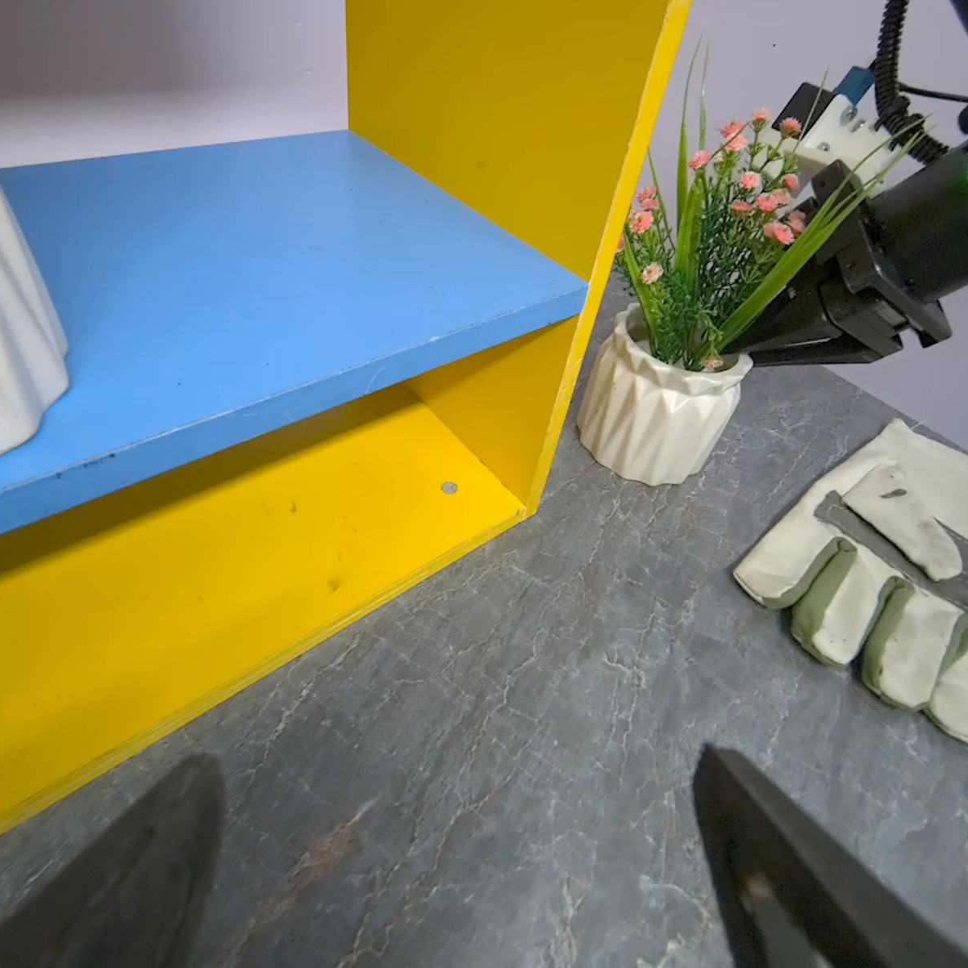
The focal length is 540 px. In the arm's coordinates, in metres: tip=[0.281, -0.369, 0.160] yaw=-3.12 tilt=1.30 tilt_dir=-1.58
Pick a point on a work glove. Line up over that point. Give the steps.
Work glove: at (910, 577)
Going straight down, the gripper lands at: (404, 947)
Error right in the image ≈ 0.291 m
Error up in the image ≈ 0.162 m
Image right, in the arm's axes = (cos(yaw), sin(yaw)) = (cos(-3.12), sin(-3.12)) = (-1.000, -0.022)
Image up, in the arm's axes = (-sin(yaw), cos(yaw)) = (0.022, -1.000)
Move = error right * image right + error up * image up = 0.291 * (-1.000, -0.022) + 0.162 * (0.022, -1.000) = (-0.287, -0.168) m
Target = tip + move = (0.281, -0.369) + (-0.287, -0.168) = (-0.006, -0.537) m
Length of the move = sqrt((-0.287)^2 + (-0.168)^2) = 0.333 m
Lined up to begin with (within 0.02 m)? 0.333 >= 0.02, so no
